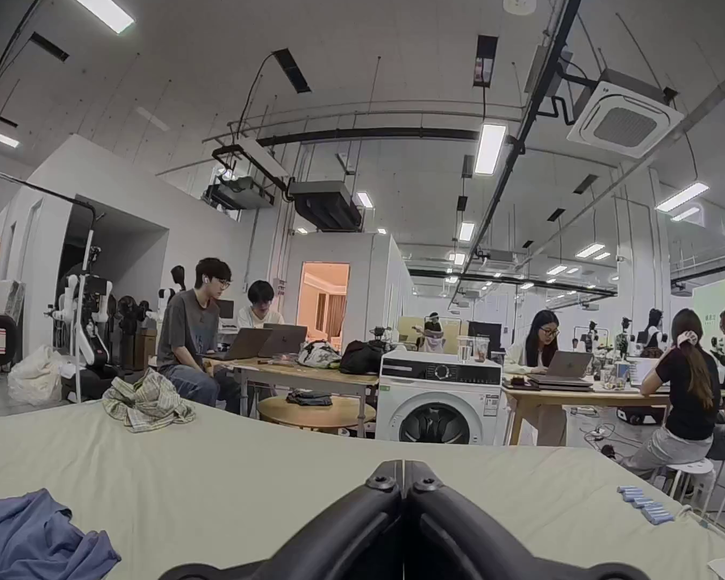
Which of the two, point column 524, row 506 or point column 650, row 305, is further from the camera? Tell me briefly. Point column 650, row 305 is the farther one.
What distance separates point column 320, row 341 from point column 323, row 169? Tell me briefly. Around 6.52 m.
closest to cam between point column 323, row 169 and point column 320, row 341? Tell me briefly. Point column 320, row 341, by the look of it.
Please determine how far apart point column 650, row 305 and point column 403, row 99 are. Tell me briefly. 6.21 m
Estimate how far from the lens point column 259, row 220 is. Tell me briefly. Looks like 6.47 m.
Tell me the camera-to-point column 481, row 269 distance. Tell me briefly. It's 7.96 m away.
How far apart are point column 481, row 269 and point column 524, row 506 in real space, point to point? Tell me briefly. Straight line: 8.06 m.
